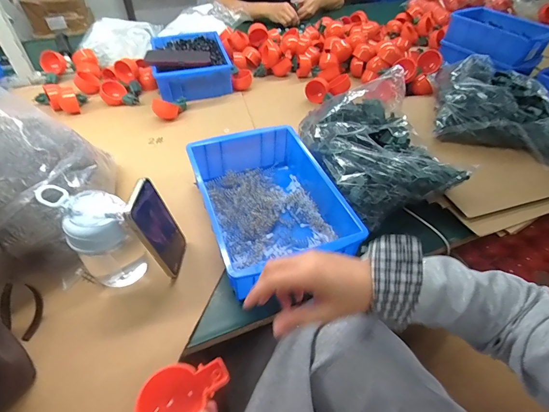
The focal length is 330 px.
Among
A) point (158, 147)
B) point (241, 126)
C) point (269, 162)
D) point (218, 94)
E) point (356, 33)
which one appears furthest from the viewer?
point (356, 33)

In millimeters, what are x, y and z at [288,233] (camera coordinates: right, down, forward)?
(23, 46, 553)

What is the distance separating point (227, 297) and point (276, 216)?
16.3 cm

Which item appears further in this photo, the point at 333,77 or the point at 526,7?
the point at 526,7

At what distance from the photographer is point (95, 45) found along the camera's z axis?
1017mm

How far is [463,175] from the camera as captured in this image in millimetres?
555

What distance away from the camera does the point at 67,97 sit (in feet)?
2.65

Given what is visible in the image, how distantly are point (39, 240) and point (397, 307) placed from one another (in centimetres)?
46.2

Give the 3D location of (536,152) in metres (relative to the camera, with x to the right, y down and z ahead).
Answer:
(0.562, -0.114, 0.703)

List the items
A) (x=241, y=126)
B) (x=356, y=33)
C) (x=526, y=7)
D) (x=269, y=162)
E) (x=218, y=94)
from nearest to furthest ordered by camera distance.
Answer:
(x=269, y=162)
(x=241, y=126)
(x=218, y=94)
(x=356, y=33)
(x=526, y=7)

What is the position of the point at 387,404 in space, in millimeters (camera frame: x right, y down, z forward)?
(136, 238, 394)

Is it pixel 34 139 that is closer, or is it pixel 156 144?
pixel 34 139

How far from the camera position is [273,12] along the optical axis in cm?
127.2

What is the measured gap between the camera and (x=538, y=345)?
1.083 ft

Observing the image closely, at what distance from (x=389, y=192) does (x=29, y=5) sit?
233.1cm

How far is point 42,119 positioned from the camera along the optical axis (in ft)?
1.64

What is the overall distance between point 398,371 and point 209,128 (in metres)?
0.66

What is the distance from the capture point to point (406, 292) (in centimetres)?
31.7

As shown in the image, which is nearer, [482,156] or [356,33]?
[482,156]

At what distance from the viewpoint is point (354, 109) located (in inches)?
25.76

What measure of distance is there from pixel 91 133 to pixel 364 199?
0.64 metres

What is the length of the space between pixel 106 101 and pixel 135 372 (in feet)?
2.35

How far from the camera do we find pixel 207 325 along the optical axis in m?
0.45
